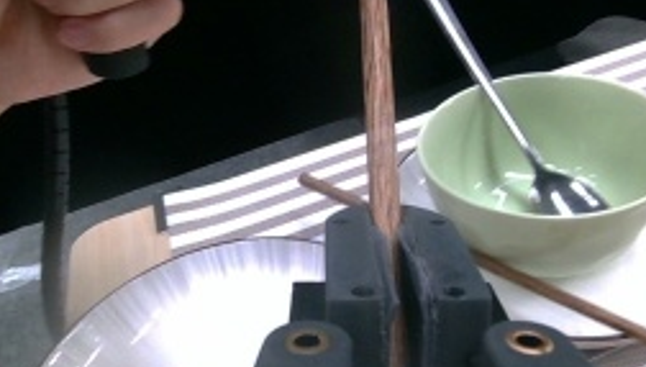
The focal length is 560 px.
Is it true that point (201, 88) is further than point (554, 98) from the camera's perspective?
Yes

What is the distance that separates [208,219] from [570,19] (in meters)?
1.48

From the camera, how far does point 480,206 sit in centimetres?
23.7

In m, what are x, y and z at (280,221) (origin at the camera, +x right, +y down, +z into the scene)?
(-0.028, 0.026, 0.369)

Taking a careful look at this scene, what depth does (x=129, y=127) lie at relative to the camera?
129.4 cm

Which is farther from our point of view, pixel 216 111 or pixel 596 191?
pixel 216 111

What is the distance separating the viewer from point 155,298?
28.9 cm

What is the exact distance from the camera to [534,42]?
155.7 centimetres

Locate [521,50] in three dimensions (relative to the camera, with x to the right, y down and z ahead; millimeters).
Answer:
(553, -369, 1557)

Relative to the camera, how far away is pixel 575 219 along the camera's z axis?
0.22m

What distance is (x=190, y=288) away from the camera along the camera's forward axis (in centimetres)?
29.3

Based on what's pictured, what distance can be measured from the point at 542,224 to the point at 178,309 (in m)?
0.18

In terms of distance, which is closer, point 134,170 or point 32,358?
point 32,358

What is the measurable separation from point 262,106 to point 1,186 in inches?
25.27

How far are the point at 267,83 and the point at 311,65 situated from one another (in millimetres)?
113

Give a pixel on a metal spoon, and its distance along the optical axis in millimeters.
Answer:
[567, 193], 279 millimeters

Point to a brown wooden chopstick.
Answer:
(378, 78)

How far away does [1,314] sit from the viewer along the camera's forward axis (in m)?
1.30

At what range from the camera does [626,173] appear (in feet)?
0.93
